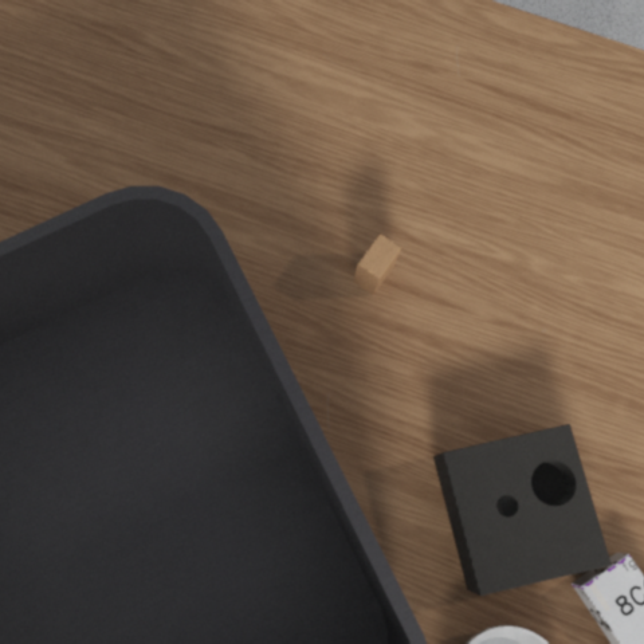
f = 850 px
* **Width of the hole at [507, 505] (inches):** 0.6
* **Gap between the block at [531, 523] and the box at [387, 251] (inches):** 5.3
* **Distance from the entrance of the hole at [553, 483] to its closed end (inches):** 0.9
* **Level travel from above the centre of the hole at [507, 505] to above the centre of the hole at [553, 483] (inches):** 1.4
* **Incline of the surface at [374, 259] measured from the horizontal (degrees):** 0
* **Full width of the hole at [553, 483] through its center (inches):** 1.2
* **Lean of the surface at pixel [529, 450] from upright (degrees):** 90
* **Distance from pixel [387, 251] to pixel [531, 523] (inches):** 8.6
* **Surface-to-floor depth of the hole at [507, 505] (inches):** 0.3
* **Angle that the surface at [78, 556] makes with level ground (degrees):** 0
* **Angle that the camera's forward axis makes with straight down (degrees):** 13
